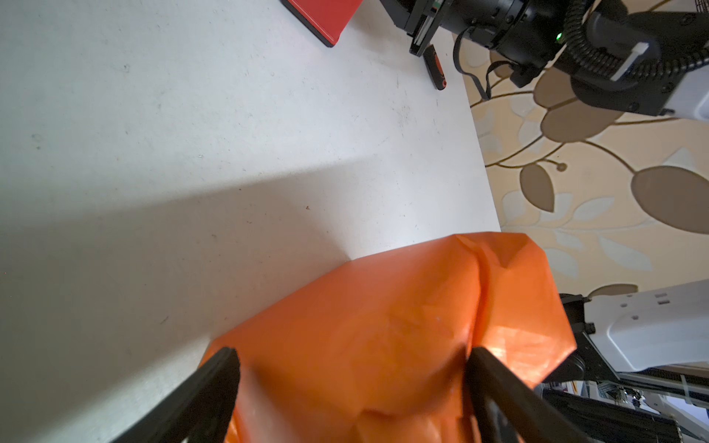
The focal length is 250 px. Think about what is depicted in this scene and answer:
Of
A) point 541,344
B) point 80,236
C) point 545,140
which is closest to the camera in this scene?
point 541,344

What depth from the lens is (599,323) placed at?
274 mm

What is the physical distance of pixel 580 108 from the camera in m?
0.488

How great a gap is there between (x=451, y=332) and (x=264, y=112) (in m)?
0.186

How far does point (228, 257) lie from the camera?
15.9 centimetres

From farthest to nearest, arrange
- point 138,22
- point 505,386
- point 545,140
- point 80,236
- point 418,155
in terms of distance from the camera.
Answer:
point 545,140, point 418,155, point 138,22, point 80,236, point 505,386

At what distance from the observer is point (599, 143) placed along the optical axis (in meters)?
0.483

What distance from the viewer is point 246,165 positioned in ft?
0.571

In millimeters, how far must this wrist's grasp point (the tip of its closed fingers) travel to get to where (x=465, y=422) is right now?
41

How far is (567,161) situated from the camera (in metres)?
0.521

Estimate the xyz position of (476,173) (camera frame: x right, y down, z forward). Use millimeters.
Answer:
(259, -95, 517)

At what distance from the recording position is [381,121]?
29.9 cm

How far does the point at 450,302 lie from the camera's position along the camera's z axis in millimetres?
91

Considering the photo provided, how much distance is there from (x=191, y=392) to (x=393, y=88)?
352mm

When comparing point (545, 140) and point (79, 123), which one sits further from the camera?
point (545, 140)

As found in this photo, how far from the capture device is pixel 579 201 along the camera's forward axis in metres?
0.526

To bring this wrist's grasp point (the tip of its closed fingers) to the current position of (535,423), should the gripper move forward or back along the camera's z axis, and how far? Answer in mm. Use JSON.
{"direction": "back", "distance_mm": 34}

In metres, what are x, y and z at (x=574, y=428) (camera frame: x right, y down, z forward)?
(0.054, 0.047, 0.060)

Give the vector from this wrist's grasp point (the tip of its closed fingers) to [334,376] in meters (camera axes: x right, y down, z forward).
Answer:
(-0.005, -0.006, -0.017)

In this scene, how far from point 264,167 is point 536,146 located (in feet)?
1.998

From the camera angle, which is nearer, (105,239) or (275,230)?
(105,239)

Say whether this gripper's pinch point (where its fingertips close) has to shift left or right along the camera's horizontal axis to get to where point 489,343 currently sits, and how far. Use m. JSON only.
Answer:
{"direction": "right", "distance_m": 0.050}

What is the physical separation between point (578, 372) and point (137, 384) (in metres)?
0.420

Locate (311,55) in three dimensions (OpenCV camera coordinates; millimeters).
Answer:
(-41, -148, 234)

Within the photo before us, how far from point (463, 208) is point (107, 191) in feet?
1.481

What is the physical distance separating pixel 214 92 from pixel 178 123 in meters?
0.034

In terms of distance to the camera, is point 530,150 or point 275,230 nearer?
point 275,230
